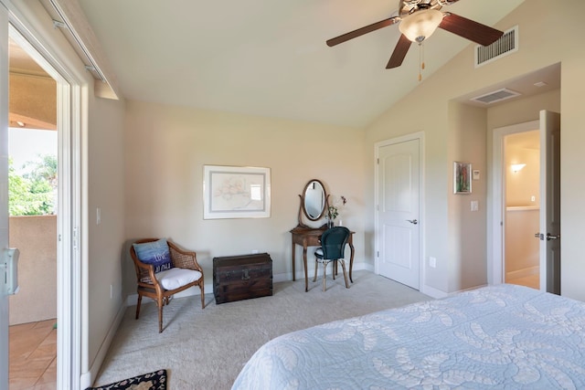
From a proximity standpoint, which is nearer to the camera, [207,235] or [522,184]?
[207,235]

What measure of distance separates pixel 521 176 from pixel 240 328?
4952 millimetres

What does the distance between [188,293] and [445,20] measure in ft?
11.9

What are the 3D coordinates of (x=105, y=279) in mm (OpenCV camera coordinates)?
(-1572, 715, 2182)

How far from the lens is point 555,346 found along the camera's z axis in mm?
993

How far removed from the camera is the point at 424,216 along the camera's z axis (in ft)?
10.8

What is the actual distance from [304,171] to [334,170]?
51cm

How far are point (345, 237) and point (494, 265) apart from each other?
1.90m

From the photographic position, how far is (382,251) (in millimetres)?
4004

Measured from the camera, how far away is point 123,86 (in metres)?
2.71

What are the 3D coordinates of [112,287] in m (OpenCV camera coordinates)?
(-1.67, 0.86, 2.41)

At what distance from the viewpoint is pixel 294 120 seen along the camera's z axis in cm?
382

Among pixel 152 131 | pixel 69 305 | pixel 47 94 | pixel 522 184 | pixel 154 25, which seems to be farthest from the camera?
pixel 522 184

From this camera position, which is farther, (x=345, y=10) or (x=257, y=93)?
(x=257, y=93)

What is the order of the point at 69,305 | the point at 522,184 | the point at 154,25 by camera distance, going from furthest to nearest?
the point at 522,184
the point at 154,25
the point at 69,305

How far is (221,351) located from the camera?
2.12 meters

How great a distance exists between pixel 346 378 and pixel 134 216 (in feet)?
9.80

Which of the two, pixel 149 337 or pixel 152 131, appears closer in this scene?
pixel 149 337

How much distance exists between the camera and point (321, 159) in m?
4.02

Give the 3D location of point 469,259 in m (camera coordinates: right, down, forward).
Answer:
(2.17, 0.80, 3.19)

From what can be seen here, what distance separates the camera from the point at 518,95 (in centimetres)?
289

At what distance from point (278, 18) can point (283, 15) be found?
5 cm

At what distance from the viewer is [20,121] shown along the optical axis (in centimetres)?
221
